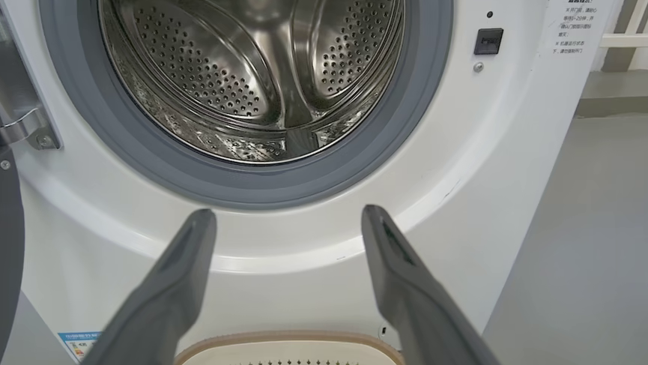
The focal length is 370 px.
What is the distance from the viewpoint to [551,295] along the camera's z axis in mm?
659

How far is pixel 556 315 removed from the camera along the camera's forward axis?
627mm

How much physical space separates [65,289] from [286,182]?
27.0 cm

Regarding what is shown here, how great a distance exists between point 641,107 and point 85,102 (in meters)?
1.609

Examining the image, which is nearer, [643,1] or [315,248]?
[315,248]

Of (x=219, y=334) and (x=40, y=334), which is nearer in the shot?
(x=219, y=334)

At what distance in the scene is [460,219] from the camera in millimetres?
405

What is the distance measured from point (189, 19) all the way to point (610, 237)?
89.5cm

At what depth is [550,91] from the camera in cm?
32.7

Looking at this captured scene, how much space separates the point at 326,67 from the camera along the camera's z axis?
2.058 feet

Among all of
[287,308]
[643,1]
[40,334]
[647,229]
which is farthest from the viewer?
[643,1]

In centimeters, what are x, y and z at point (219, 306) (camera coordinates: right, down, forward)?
(-12.2, 14.5, 43.6)

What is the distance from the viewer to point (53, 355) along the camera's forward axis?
1.792 feet

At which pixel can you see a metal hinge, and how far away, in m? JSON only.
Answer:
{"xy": [0, 72], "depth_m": 0.242}

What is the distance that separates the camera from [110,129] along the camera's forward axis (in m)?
0.300

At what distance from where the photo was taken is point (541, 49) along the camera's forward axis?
303 millimetres

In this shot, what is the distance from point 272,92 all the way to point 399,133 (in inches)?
13.85

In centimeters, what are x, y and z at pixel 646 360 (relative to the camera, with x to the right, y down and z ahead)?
(47.1, 25.9, 56.4)
